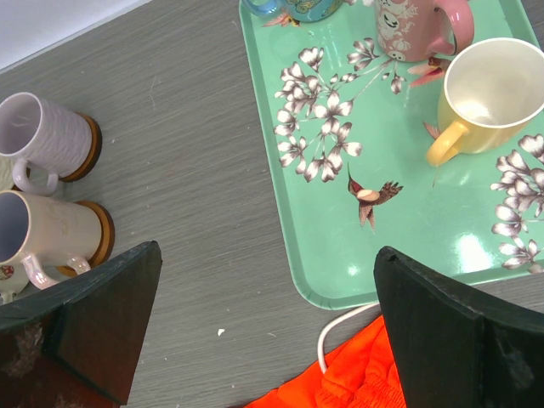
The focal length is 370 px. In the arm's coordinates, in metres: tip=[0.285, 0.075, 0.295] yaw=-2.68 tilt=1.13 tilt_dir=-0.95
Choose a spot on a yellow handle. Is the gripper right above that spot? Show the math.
Yellow handle: pixel (443, 150)
Spot straight below the gripper: (348, 278)
Offset right in the image ≈ 0.097 m
Offset up in the image ≈ 0.104 m
Image right, in the arm's axes = (cos(yaw), sin(yaw)) = (cos(-2.68), sin(-2.68)) = (-0.895, -0.445)
Image up, in the arm's axes = (-sin(yaw), cos(yaw)) = (0.445, -0.895)
Move = offset right × image right + offset up × image up = 0.097 × (-0.895, -0.445) + 0.104 × (0.445, -0.895) = (-0.041, -0.136) m
Goal = tip + move = (0.285, 0.075) + (-0.041, -0.136) = (0.244, -0.061) m
Distance to move = √((-0.041)² + (-0.136)²) = 0.142 m
Lined up (within 0.02 m)? 0.142 ≥ 0.02, so no
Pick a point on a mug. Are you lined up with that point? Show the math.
Mug: pixel (498, 87)
Spot straight below the gripper: (348, 278)
Offset right in the image ≈ 0.158 m
Offset up in the image ≈ 0.176 m
Image right, in the arm's axes = (cos(yaw), sin(yaw)) = (cos(-2.68), sin(-2.68)) = (-0.895, -0.445)
Image up, in the arm's axes = (-sin(yaw), cos(yaw)) = (0.445, -0.895)
Move = offset right × image right + offset up × image up = 0.158 × (-0.895, -0.445) + 0.176 × (0.445, -0.895) = (-0.063, -0.228) m
Goal = tip + move = (0.285, 0.075) + (-0.063, -0.228) = (0.222, -0.153) m
Distance to move = √((-0.063)² + (-0.228)²) = 0.237 m
Lined up (within 0.02 m)? 0.237 ≥ 0.02, so no
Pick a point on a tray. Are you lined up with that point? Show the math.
Tray: pixel (506, 220)
Spot straight below the gripper: (348, 278)
Offset right in the image ≈ 0.162 m
Offset up in the image ≈ 0.056 m
Image right, in the arm's axes = (cos(yaw), sin(yaw)) = (cos(-2.68), sin(-2.68)) = (-0.895, -0.445)
Image up, in the arm's axes = (-sin(yaw), cos(yaw)) = (0.445, -0.895)
Move = offset right × image right + offset up × image up = 0.162 × (-0.895, -0.445) + 0.056 × (0.445, -0.895) = (-0.120, -0.122) m
Goal = tip + move = (0.285, 0.075) + (-0.120, -0.122) = (0.165, -0.047) m
Distance to move = √((-0.120)² + (-0.122)²) = 0.171 m
Lined up (within 0.02 m)? 0.171 ≥ 0.02, so no
